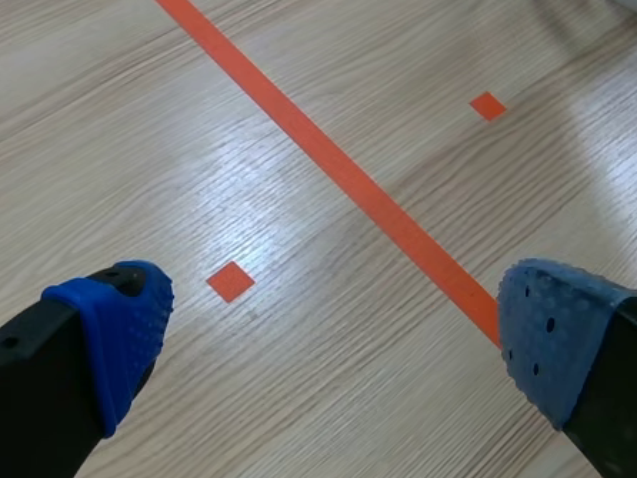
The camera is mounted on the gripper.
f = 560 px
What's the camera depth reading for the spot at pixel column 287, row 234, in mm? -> 333 millimeters
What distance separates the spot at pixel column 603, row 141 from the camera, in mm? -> 381 millimeters
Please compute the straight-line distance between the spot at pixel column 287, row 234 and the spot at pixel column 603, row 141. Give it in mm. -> 221 millimeters
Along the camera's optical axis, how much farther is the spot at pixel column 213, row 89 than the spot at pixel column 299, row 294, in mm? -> 67 millimeters
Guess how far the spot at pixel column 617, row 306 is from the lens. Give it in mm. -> 92 millimeters
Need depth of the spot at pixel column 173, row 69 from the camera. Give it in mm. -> 388 millimeters
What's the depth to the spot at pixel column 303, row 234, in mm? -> 334 millimeters
